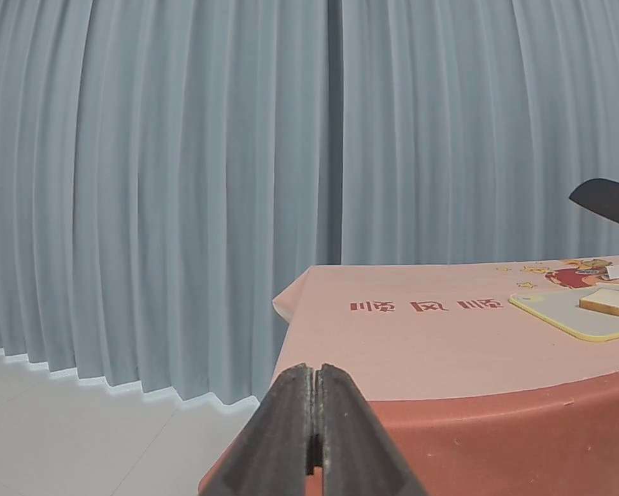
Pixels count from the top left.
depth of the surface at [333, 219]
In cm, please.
About 127.5 centimetres
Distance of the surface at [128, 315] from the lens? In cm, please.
About 139.4 centimetres
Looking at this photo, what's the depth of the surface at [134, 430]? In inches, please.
About 45.2 inches
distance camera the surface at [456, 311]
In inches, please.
About 18.0 inches
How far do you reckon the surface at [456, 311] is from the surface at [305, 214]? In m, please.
About 0.860 metres
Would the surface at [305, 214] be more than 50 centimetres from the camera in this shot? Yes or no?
Yes
